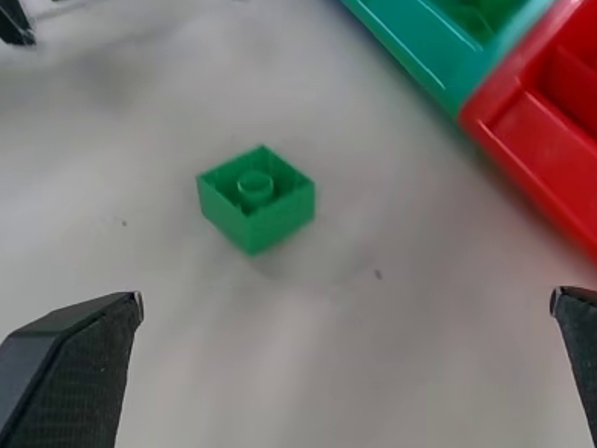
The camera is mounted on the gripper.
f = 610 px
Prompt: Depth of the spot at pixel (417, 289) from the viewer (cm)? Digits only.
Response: 22.1

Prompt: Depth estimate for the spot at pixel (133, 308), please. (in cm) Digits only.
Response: 9.8

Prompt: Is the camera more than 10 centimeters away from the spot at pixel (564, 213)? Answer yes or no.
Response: yes

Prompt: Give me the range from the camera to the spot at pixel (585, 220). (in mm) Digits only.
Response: 201

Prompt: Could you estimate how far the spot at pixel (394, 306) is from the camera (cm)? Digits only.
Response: 21.5

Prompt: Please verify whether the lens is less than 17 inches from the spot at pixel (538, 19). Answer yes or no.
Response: yes

